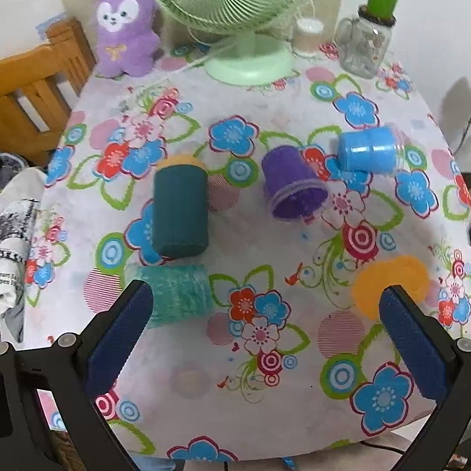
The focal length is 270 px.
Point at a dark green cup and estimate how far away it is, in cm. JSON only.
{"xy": [180, 212], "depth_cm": 28.3}
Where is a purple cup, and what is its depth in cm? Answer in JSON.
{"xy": [293, 186], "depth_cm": 27.9}
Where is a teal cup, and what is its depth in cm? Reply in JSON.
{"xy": [177, 292], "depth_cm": 23.8}
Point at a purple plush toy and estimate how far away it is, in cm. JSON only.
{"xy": [124, 24], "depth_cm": 36.5}
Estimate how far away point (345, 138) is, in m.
0.340
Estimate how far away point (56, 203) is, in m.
0.332
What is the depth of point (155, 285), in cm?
23.2
